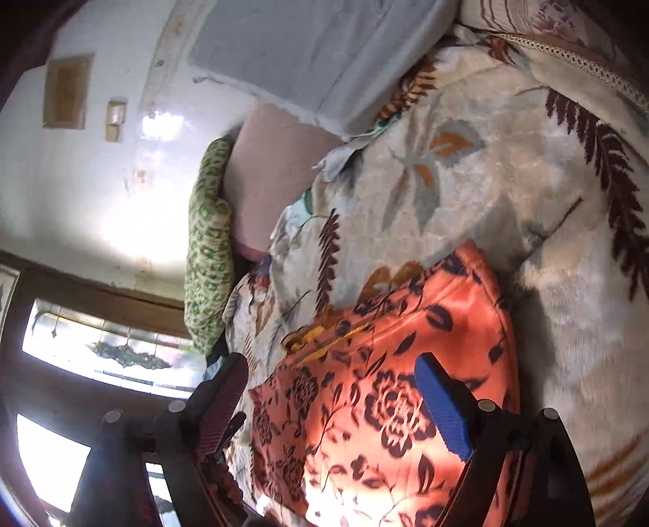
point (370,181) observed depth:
33 cm.
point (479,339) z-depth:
14 cm.
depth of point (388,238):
28 cm.
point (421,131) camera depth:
23 cm.
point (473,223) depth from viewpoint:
18 cm.
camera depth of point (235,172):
55 cm.
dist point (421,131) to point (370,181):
11 cm.
